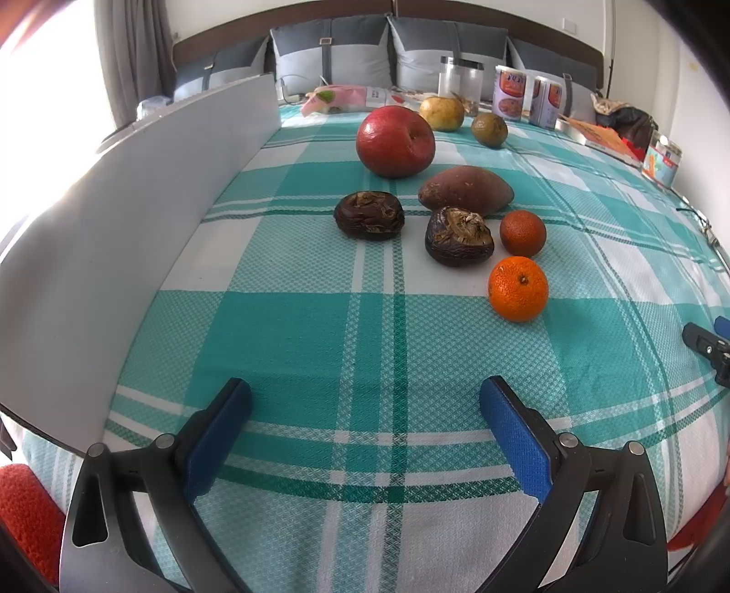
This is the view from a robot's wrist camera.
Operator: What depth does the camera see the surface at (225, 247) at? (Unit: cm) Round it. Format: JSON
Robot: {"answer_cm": 18}
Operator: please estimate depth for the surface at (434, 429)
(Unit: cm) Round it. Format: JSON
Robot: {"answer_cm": 10}
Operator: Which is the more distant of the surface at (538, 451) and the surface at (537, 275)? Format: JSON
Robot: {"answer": "surface at (537, 275)"}
